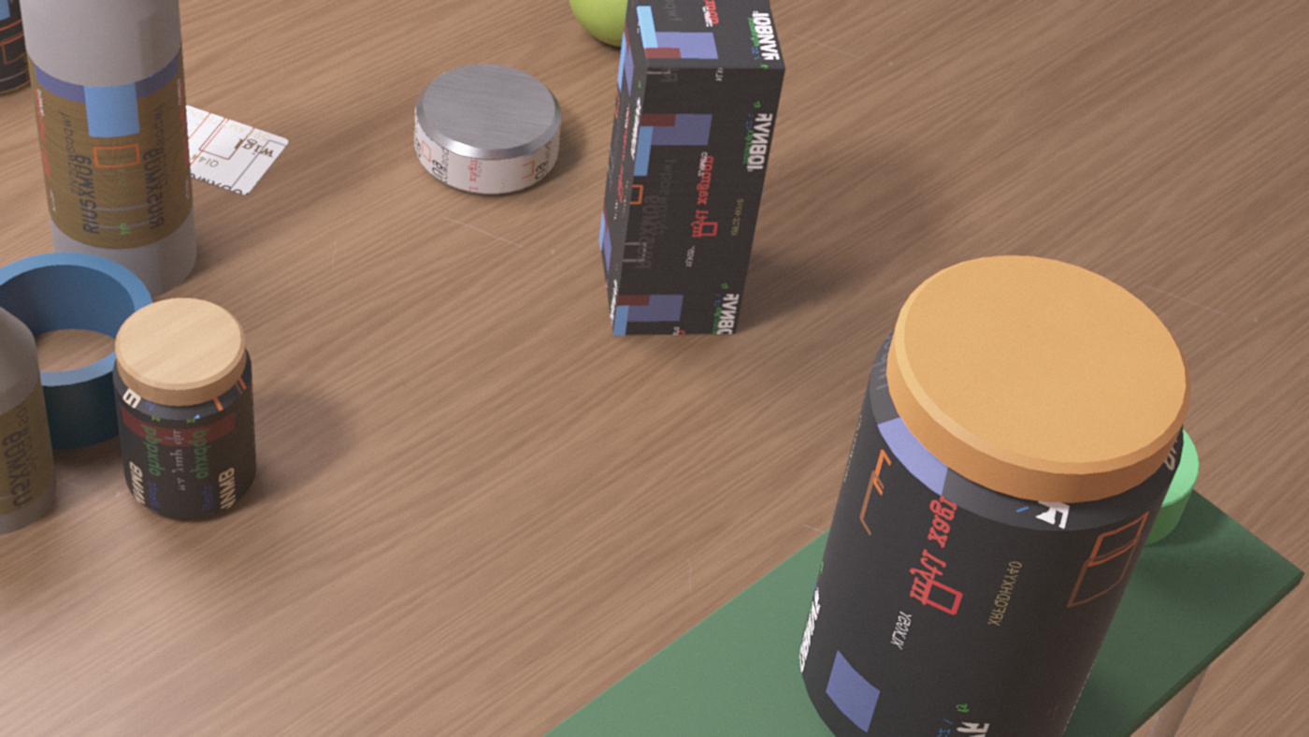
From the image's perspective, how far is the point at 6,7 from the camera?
47.89 inches

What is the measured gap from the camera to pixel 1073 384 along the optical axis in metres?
0.541

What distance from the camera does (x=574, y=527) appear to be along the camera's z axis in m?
1.080

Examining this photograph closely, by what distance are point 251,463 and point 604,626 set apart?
0.634 feet

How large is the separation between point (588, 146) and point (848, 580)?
0.725m

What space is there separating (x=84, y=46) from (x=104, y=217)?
11.2cm

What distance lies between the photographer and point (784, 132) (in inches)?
51.61

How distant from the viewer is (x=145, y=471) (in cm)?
103.2

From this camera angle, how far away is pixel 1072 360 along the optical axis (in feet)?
1.793

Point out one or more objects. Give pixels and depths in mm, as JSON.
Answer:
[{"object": "can", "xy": [487, 129], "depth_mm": 1230}]

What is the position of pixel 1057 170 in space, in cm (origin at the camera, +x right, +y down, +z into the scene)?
(24.8, -12.2, 131.3)

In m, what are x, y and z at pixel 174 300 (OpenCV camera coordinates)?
(-0.230, -0.032, 1.023)

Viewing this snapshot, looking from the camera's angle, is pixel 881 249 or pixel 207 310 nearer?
pixel 207 310

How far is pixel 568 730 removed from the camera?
2.053 feet

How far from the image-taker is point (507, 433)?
3.671 feet

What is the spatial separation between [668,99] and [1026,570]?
551 mm

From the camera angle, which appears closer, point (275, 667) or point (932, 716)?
point (932, 716)

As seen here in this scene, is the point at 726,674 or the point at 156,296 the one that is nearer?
the point at 726,674
